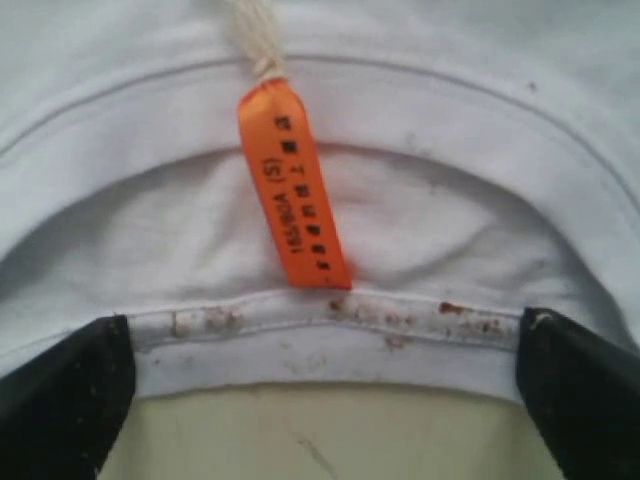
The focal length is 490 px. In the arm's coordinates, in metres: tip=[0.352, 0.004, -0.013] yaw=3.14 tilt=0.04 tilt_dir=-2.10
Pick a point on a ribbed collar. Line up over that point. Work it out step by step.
Ribbed collar: at (331, 341)
Spot straight below the gripper: (324, 345)
Offset right in the picture ~ 0.002 m
Offset up in the picture ~ 0.001 m
Picture right, in the arm's axes = (cos(yaw), sin(yaw)) = (cos(3.14), sin(3.14)) = (-1.000, 0.002)
Picture up, in the arm's axes = (-sin(yaw), cos(yaw)) = (-0.002, -1.000)
Move = offset right * picture right + offset up * picture up = 0.002 * (-1.000, 0.002) + 0.001 * (-0.002, -1.000) = (-0.002, -0.001) m
Goal = tip + move = (0.352, 0.004) + (-0.002, -0.001) = (0.350, 0.003) m
Distance to move = sqrt((-0.002)**2 + (-0.001)**2) = 0.002 m
Lined up before moving (within 0.02 m)? 0.002 < 0.02, so yes
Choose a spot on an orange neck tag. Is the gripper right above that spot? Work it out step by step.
Orange neck tag: at (293, 184)
Spot straight below the gripper: (324, 345)
Offset right in the picture ~ -0.007 m
Offset up in the picture ~ 0.044 m
Picture right, in the arm's axes = (cos(yaw), sin(yaw)) = (cos(3.14), sin(3.14)) = (-1.000, 0.002)
Picture up, in the arm's axes = (-sin(yaw), cos(yaw)) = (-0.002, -1.000)
Move = offset right * picture right + offset up * picture up = -0.007 * (-1.000, 0.002) + 0.044 * (-0.002, -1.000) = (0.007, -0.044) m
Goal = tip + move = (0.352, 0.004) + (0.007, -0.044) = (0.359, -0.040) m
Distance to move = sqrt(0.007**2 + (-0.044)**2) = 0.045 m
Lined up (within 0.02 m)? 0.045 >= 0.02, so no
